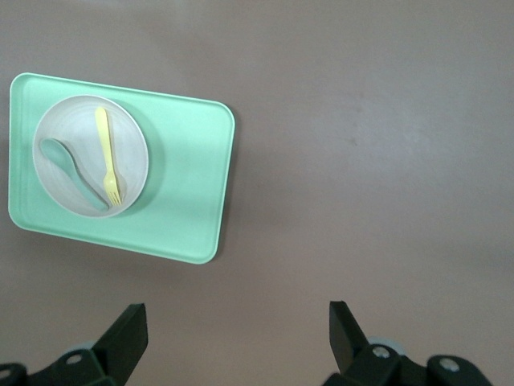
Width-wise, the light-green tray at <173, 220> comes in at twenty-seven centimetres.
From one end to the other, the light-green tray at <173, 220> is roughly thirty-eight centimetres.
